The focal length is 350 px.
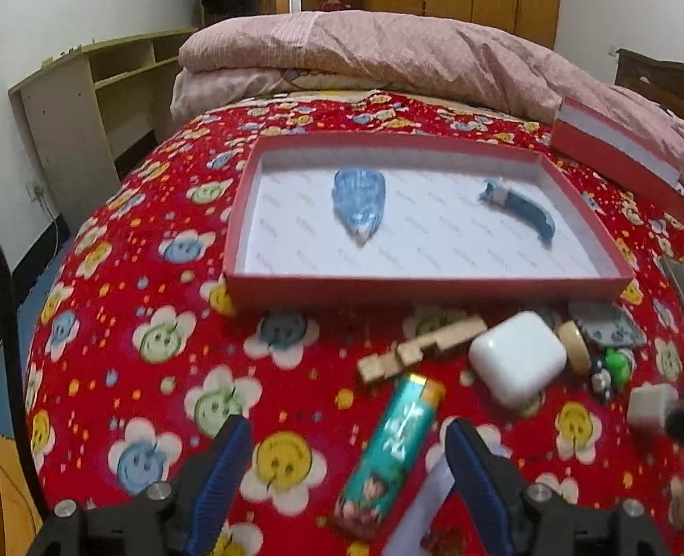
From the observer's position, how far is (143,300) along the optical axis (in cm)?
20.0

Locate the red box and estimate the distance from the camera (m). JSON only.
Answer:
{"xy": [416, 285], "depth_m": 0.179}

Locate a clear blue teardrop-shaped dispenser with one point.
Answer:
(358,201)

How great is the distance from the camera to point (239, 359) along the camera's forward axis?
0.579 ft

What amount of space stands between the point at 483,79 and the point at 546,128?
20.6 cm

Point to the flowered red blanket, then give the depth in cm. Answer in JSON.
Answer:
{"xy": [145, 342], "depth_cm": 17.9}

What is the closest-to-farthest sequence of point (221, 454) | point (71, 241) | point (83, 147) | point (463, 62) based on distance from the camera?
point (221, 454) → point (463, 62) → point (83, 147) → point (71, 241)

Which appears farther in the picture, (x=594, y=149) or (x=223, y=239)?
(x=594, y=149)

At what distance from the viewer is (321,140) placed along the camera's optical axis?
0.967ft

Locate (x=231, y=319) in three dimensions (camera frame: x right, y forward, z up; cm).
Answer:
(-6.4, 19.3, -2.3)

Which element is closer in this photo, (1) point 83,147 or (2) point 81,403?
(2) point 81,403

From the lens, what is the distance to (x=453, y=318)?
198 mm

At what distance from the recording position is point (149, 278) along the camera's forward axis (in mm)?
212

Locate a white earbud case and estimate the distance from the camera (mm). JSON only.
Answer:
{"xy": [518, 354], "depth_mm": 160}

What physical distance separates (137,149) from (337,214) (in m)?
2.046

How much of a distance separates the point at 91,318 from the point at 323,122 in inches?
14.43

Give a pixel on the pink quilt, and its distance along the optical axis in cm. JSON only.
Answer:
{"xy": [389, 57], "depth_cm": 65.9}

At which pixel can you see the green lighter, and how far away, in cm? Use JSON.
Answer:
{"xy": [389, 456], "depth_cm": 13.6}

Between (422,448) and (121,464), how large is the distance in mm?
152

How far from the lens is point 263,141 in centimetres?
28.7

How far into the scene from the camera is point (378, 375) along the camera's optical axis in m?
0.163

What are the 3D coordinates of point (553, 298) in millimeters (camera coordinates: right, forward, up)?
(138, 198, -9)

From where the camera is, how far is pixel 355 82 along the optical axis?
69.3 cm
